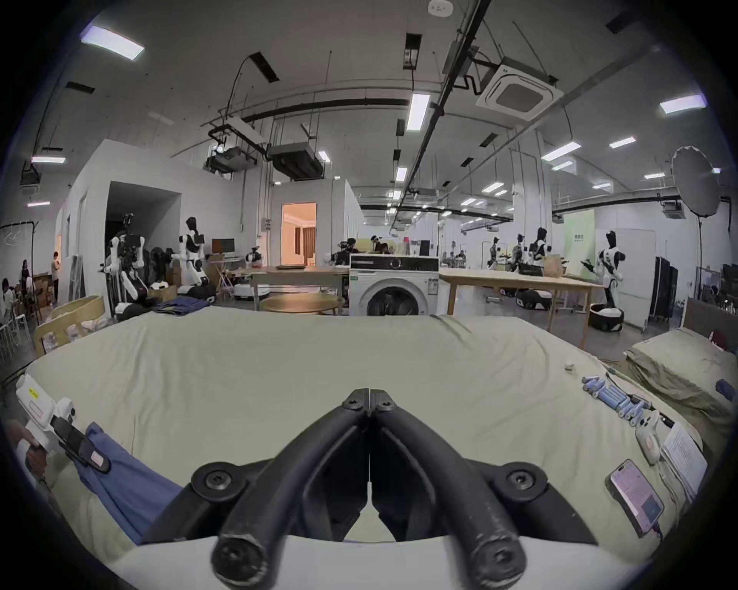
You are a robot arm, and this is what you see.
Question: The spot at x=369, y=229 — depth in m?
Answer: Approx. 8.00 m

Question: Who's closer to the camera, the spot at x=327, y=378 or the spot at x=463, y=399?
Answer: The spot at x=463, y=399

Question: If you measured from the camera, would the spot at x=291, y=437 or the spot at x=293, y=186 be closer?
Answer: The spot at x=291, y=437

